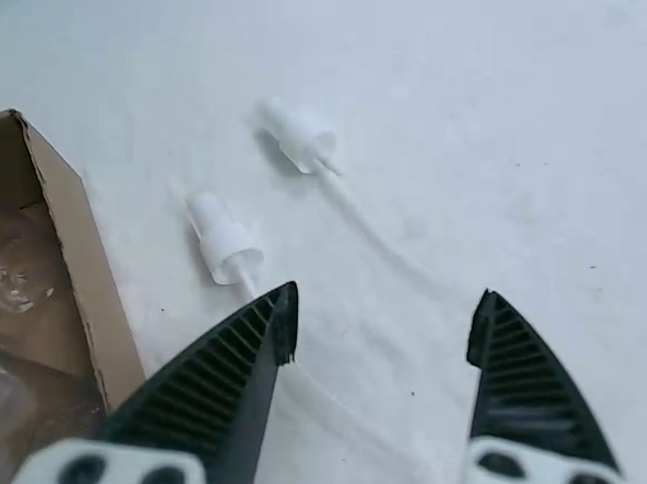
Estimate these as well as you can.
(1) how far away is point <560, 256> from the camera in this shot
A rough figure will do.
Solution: about 22 centimetres
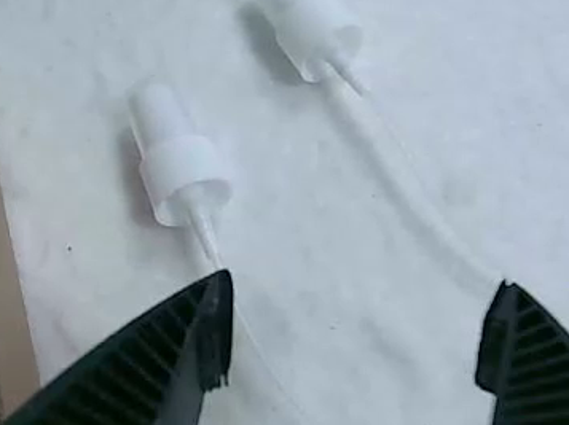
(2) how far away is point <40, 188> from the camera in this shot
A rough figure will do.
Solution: about 23 centimetres
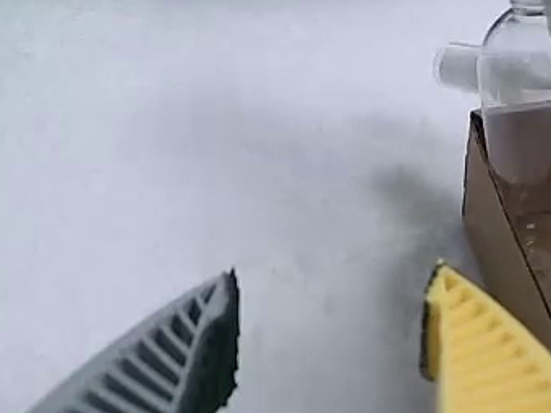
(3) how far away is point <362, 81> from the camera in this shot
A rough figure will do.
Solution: about 36 centimetres
